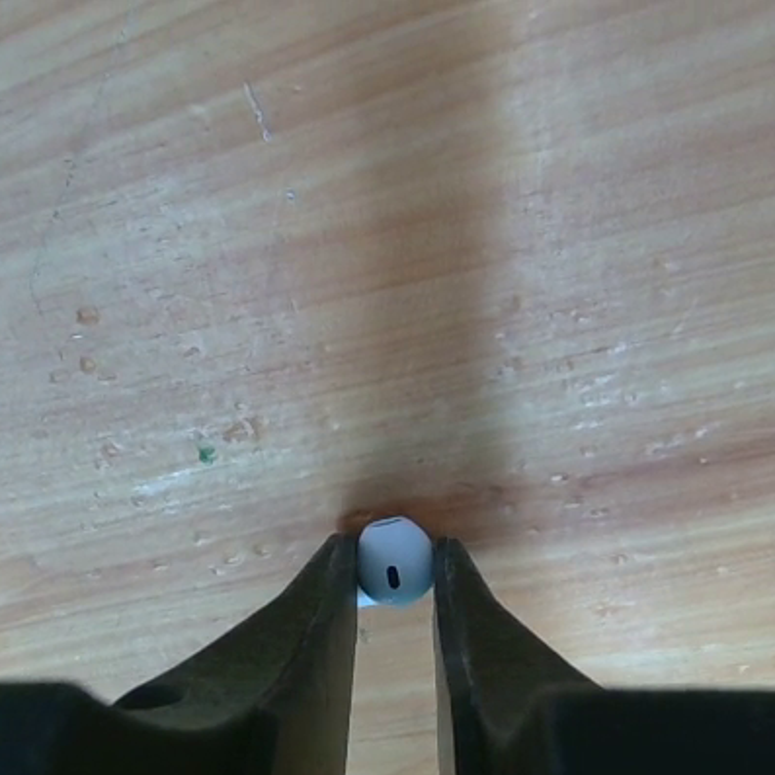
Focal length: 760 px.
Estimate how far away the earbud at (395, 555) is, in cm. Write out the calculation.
Actual size ≈ 1.6 cm
Opposite edges: (395, 518), (395, 604)
Apparent size = 604 − 518 = 86 px
Distance from the camera = focal length × actual size ÷ apparent size = 760 × 1.6 ÷ 86 = 14.1 cm
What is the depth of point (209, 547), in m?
0.152
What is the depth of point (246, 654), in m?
0.090
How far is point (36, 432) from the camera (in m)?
0.136
